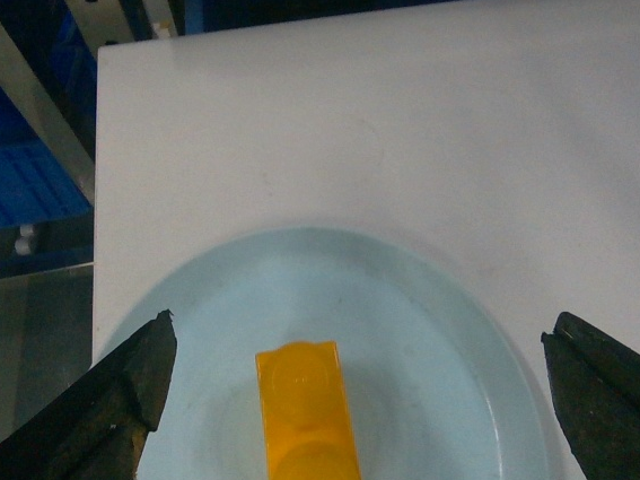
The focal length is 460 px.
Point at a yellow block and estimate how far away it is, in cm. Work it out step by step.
Position in the image: (309, 418)
Edges: (263, 425), (349, 416)
Size in pixels = √((349 - 263)² + (425 - 416)²) = 86 px
Actual size ≈ 2.8 cm
Depth = focal length × actual size / size in pixels = 460 × 2.8 / 86 = 15.0 cm
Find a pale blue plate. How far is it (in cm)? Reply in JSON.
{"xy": [422, 290], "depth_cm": 21.0}
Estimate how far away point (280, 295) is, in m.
0.22
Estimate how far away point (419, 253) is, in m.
0.23
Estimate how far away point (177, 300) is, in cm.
20.9
